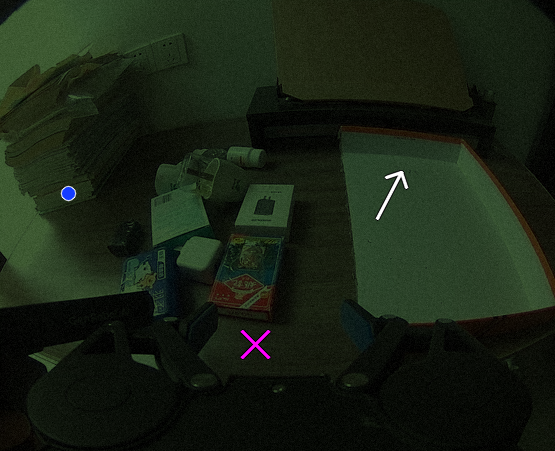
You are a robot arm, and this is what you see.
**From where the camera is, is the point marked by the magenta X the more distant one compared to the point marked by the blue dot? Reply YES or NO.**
NO

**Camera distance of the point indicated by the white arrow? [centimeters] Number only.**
34.4

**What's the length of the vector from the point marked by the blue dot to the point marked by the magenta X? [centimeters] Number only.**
46.3

